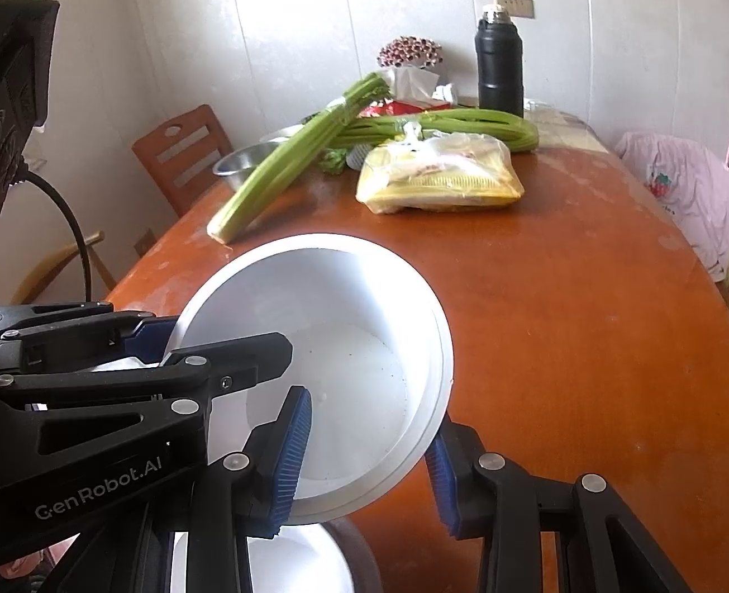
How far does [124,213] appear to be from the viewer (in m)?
1.06

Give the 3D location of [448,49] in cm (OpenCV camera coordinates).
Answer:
(26.3, -78.4, 86.6)

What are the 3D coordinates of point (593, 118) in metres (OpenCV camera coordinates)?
(0.783, -0.620, 0.877)

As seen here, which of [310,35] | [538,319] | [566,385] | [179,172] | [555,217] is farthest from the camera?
[179,172]

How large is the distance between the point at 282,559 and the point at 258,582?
0.02m

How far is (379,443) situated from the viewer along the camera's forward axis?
0.13 metres

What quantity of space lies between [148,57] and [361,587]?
1675 millimetres

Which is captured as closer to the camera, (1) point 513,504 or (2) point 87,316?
(1) point 513,504

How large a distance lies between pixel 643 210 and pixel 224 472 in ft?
1.90

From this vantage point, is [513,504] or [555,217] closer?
[513,504]

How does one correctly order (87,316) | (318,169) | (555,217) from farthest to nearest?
1. (318,169)
2. (555,217)
3. (87,316)

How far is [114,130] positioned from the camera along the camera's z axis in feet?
3.05

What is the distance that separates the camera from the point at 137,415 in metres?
0.06

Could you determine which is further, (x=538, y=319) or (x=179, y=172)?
(x=179, y=172)

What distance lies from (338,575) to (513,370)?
0.19 m

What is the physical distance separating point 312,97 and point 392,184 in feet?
2.97

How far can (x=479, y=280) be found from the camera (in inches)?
12.78

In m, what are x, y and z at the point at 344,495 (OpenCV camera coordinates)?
(-0.006, 0.055, 0.084)

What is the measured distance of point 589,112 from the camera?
2.851ft

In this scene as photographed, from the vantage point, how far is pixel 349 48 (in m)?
0.92

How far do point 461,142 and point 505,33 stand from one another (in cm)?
32.6

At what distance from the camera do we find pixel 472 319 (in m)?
0.29

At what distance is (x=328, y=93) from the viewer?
3.434ft
